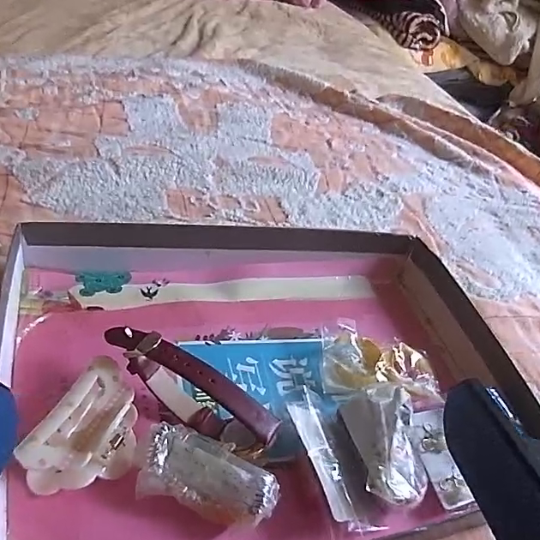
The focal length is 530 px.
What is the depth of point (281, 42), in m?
1.001
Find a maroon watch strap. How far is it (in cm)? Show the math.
Position in the image: (144, 345)
Opposite edges: (107, 331), (279, 426)
Size in the image = √((279 - 107)² + (426 - 331)²) = 196 px
True size ≈ 10.0 cm
Distance from the camera = focal length · true size / size in the image = 530 · 10.0 / 196 = 27.0 cm
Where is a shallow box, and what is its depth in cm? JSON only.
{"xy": [73, 279], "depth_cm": 34.3}
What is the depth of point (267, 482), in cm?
22.2
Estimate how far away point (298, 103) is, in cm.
71.8
